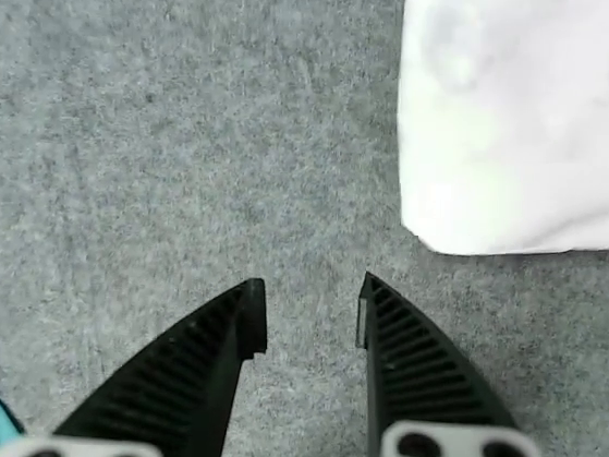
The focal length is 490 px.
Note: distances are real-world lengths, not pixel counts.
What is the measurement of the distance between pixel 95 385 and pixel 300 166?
0.156 metres

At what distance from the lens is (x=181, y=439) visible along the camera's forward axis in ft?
0.264

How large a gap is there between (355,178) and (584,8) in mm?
124

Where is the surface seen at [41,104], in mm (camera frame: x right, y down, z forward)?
(-124, -58, 228)

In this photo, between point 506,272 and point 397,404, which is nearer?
point 397,404

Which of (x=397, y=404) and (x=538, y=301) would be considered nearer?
(x=397, y=404)

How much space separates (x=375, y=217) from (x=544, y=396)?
0.127 m

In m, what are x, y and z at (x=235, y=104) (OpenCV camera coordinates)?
(-0.032, -0.059, 0.231)

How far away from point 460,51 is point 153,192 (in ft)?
0.511

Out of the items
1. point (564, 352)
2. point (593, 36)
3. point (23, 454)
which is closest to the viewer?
point (23, 454)

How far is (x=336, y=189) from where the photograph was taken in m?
0.240

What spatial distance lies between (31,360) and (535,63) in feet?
0.930

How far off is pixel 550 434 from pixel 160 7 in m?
0.287

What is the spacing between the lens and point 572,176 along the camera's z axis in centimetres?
22.7

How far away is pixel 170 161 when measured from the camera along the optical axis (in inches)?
9.26

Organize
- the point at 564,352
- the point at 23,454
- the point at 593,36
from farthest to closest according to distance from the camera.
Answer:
the point at 564,352
the point at 593,36
the point at 23,454

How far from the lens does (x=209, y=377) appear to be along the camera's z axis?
3.77 inches

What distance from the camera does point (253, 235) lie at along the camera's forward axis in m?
0.243

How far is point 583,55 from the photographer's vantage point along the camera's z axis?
224mm

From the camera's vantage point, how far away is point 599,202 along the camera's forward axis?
0.744 ft

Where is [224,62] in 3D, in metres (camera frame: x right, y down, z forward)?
(-0.037, -0.077, 0.228)

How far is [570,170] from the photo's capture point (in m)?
0.227

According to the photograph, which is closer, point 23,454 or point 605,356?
point 23,454
